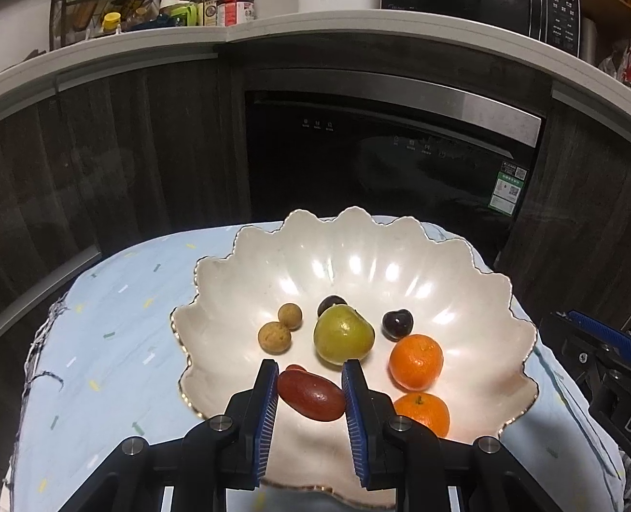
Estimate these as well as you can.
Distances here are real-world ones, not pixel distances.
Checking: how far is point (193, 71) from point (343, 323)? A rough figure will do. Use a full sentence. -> Measured in 3D, the distance from point (193, 71) to point (343, 323) is 60 cm.
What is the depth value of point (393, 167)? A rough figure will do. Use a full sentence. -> In this image, the depth of point (393, 167) is roughly 50 cm.
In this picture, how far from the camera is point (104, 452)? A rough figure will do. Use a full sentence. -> Seen from the camera, point (104, 452) lies at a depth of 15 cm.
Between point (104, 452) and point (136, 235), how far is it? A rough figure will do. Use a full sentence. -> The segment joining point (136, 235) and point (104, 452) has a length of 50 cm.
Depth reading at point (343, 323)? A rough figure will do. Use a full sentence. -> Relative to the camera, point (343, 323) sits at a depth of 22 cm.
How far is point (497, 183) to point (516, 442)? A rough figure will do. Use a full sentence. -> distance from point (497, 183) to point (516, 442) is roughly 38 cm
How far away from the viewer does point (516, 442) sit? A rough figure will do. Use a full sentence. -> Point (516, 442) sits 17 cm from the camera.
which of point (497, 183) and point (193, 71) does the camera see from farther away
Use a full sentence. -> Looking at point (497, 183) and point (193, 71), the one further back is point (193, 71).
